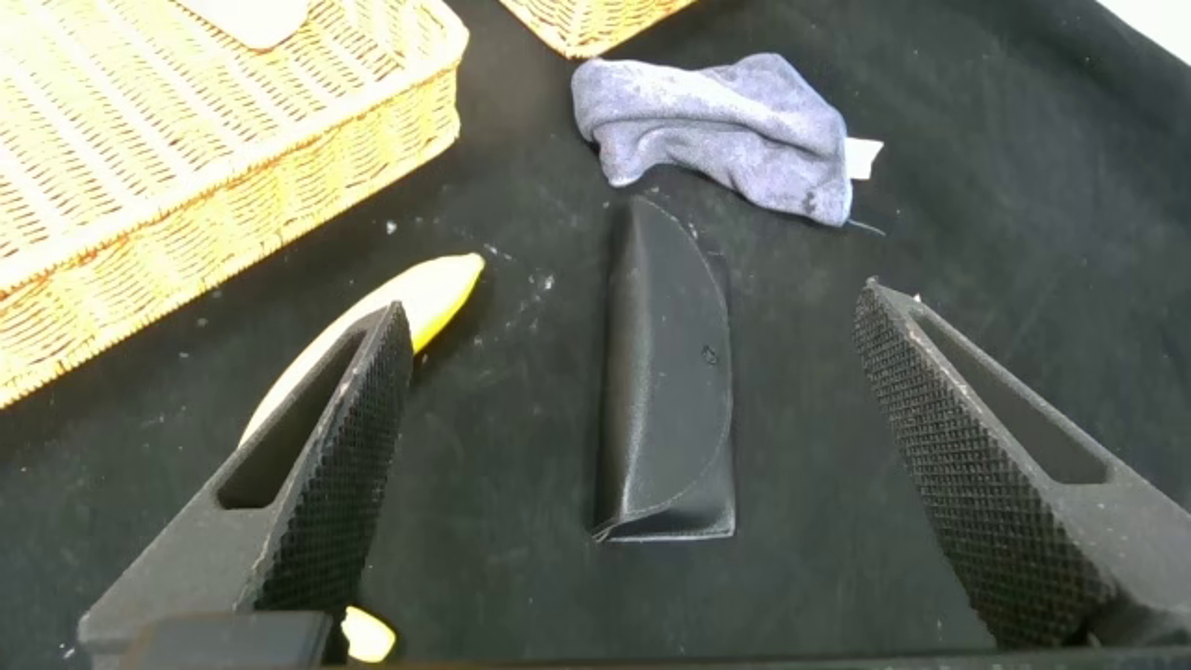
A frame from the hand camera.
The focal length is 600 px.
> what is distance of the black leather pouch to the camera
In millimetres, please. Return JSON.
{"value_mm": 262}
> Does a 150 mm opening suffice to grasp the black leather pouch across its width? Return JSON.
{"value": true}
